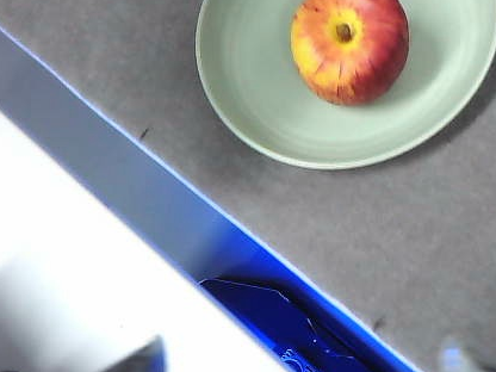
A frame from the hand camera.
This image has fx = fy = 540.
If the image were flipped top to bottom before planning, on which side, left or right, would the apple appear? -> Right.
Suppose a sheet of paper hides the photo's right half. Would most of the apple be hidden? -> Yes.
